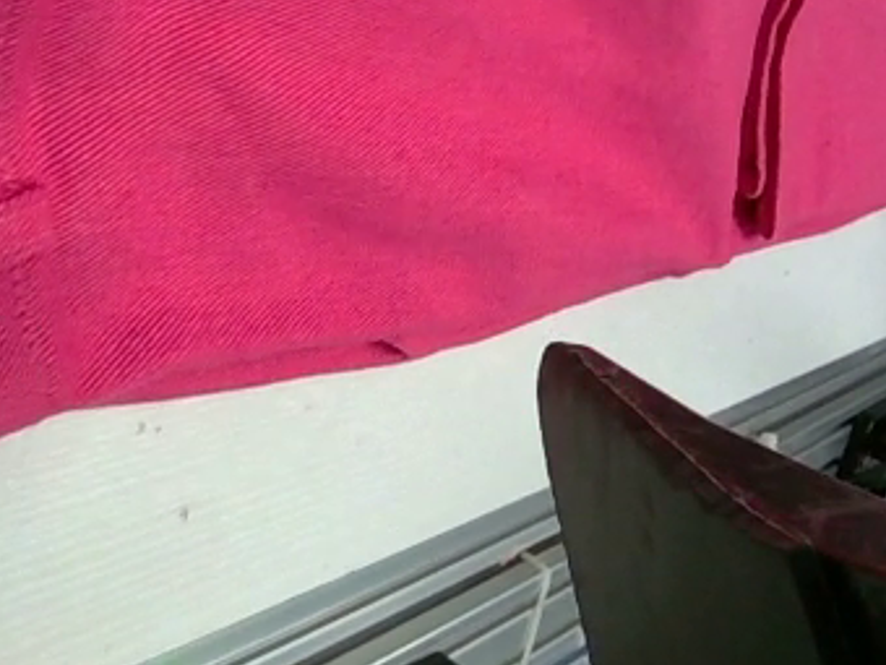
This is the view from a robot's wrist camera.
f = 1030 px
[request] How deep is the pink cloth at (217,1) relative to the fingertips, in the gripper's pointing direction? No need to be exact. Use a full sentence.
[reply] The approach depth from the fingertips to the pink cloth at (217,1) is about 0.09m.
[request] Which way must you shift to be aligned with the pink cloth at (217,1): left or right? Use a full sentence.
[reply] To grasp the pink cloth at (217,1), the jaws have to slide left.
